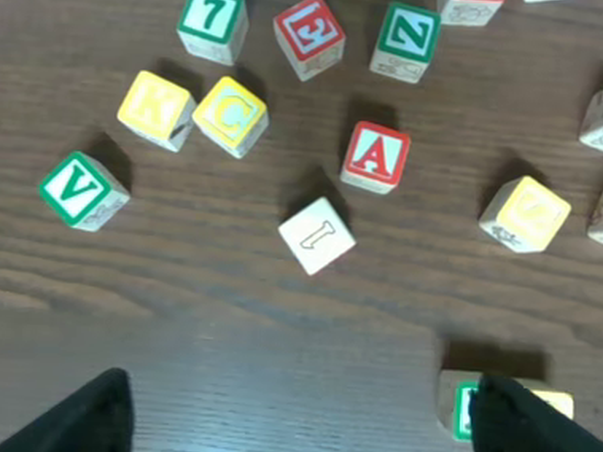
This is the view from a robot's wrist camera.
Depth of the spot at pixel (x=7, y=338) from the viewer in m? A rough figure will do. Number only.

0.29

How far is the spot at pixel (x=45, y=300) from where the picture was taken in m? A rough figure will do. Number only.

0.29

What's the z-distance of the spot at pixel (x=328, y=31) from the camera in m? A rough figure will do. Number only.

0.28

